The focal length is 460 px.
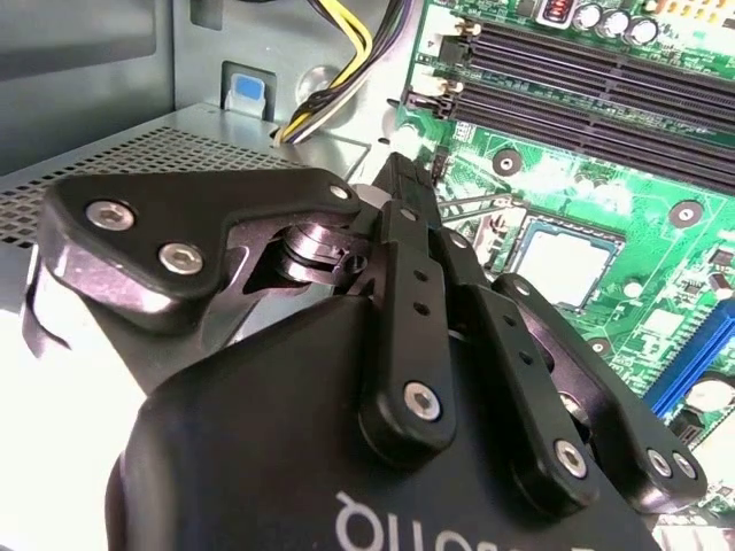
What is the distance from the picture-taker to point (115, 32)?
0.556 ft

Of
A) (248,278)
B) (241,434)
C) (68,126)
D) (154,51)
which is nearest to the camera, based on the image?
(241,434)

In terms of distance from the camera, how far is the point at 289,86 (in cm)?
20.3

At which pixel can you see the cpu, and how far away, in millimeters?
(563, 262), 200 millimeters

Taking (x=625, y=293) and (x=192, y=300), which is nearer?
(x=192, y=300)

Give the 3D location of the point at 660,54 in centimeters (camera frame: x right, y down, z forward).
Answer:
(10.4, -7.7, 15.8)

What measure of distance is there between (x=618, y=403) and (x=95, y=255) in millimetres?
105

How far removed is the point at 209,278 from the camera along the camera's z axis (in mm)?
72

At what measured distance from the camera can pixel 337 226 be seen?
11.7 cm

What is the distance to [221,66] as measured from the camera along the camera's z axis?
204 mm

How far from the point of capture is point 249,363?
0.067 m

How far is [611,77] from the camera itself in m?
0.161

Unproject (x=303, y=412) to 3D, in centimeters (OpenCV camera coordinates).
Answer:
(-0.9, 2.0, 6.4)

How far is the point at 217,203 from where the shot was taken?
0.087 m

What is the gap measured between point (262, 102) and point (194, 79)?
0.034 m

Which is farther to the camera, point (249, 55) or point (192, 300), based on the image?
point (249, 55)

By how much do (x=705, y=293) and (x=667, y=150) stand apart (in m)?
0.072

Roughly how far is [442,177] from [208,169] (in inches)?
3.78
